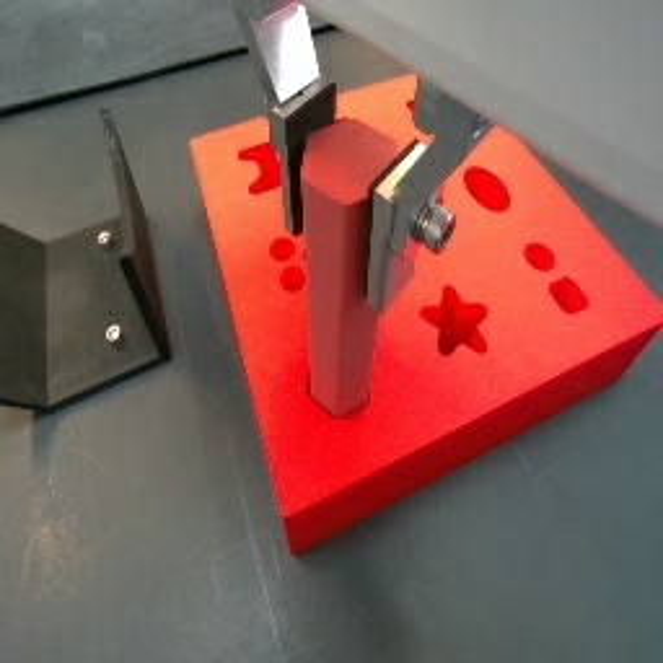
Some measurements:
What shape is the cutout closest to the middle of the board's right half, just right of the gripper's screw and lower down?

It is shaped like a five-pointed star.

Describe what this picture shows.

A gripper holds a long, dull red peg upright at a hole in a bright red base with variously shaped cutouts, on a grey surface beside a black angled part.

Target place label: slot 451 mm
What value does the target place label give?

The label gives 451 mm.

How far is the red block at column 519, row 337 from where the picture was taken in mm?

Approx. 215 millimetres

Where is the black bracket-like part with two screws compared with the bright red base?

It is on the grey surface to the left of the red base.

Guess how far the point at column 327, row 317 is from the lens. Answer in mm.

Approx. 153 millimetres

